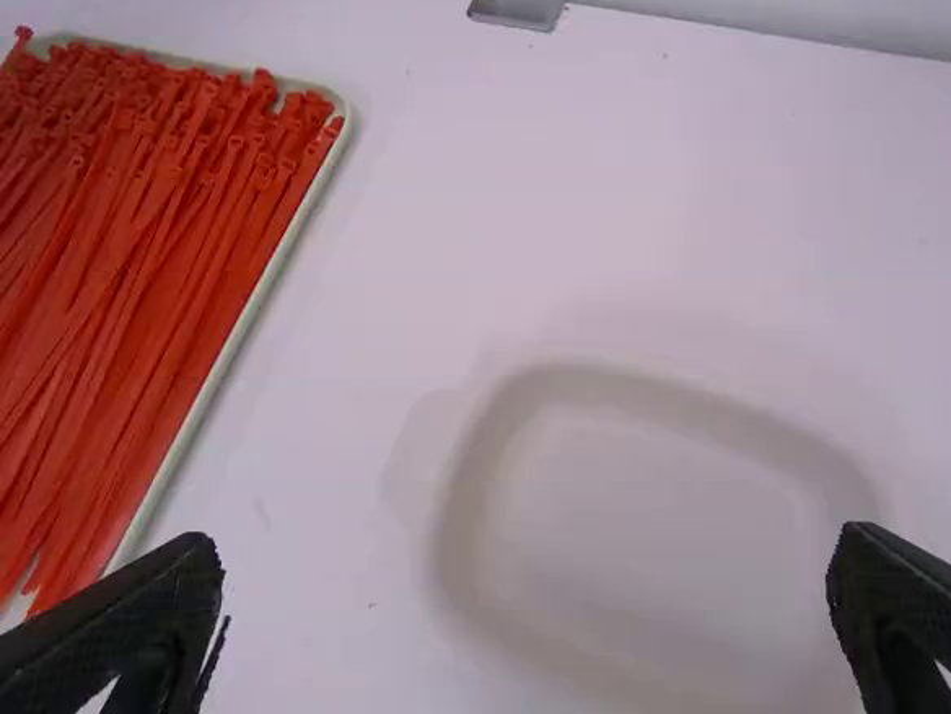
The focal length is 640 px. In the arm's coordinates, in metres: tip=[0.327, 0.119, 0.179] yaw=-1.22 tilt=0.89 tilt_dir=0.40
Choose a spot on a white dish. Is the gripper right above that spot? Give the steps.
White dish: pixel (653, 501)
Spot straight below the gripper: (563, 608)
Gap right in the image ≈ 0.044 m
Gap up in the image ≈ 0.047 m
Image right, in the arm's axes = (cos(yaw), sin(yaw)) = (cos(-1.22), sin(-1.22)) = (0.344, -0.939)
Image up, in the arm's axes = (-sin(yaw), cos(yaw)) = (0.939, 0.344)
Move = gap right × image right + gap up × image up = 0.044 × (0.344, -0.939) + 0.047 × (0.939, 0.344) = (0.059, -0.025) m
Target = tip + move = (0.327, 0.119) + (0.059, -0.025) = (0.386, 0.094) m
Length of the move = √(0.059² + (-0.025)²) = 0.064 m
Lined up (within 0.02 m)? 0.064 ≥ 0.02, so no
